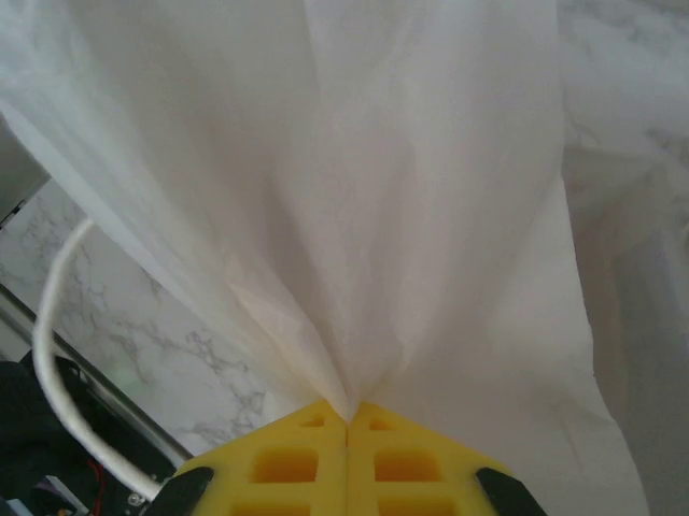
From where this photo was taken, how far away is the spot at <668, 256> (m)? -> Roughly 0.407 m.
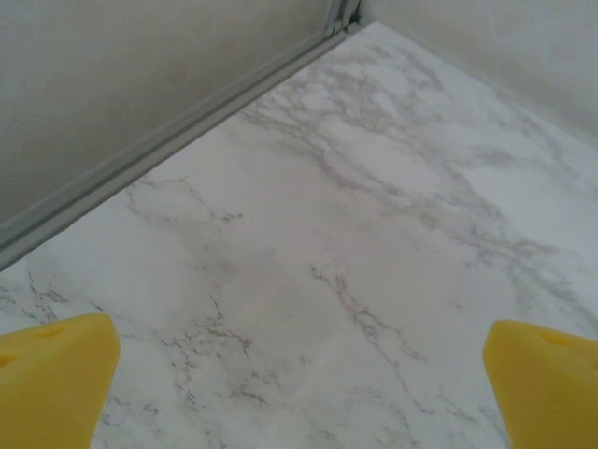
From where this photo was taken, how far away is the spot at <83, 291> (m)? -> Roughly 0.224 m.
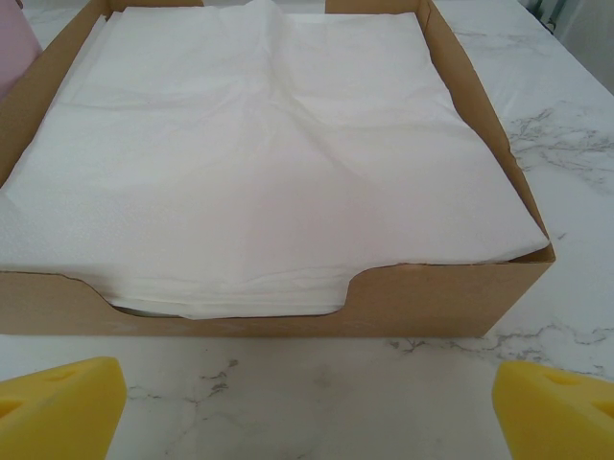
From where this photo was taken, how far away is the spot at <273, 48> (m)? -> Roughly 0.211 m.
